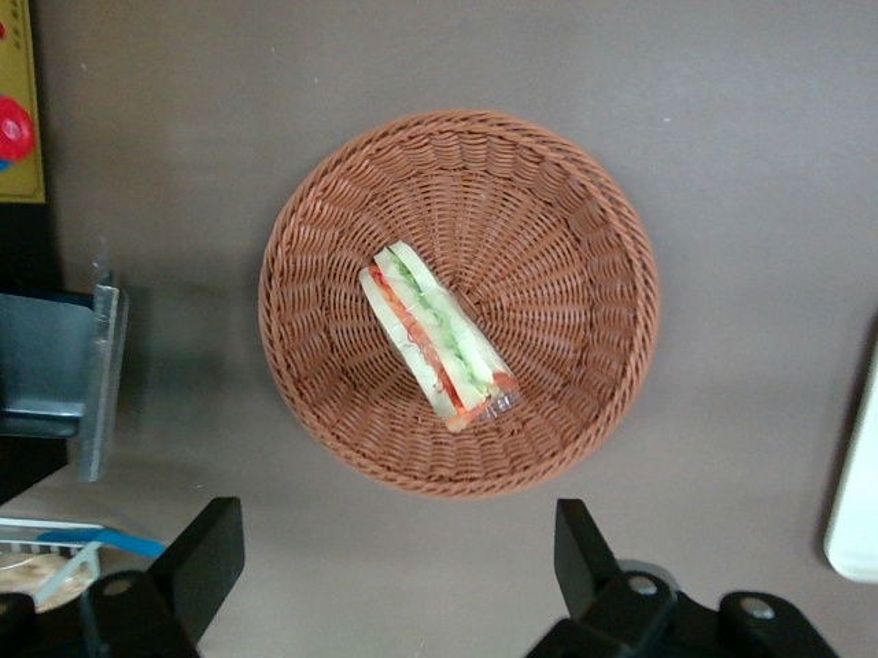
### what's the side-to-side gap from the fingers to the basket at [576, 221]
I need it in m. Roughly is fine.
0.11 meters to the right or so.

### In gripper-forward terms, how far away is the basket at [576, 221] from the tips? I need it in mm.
Roughly 253 millimeters.

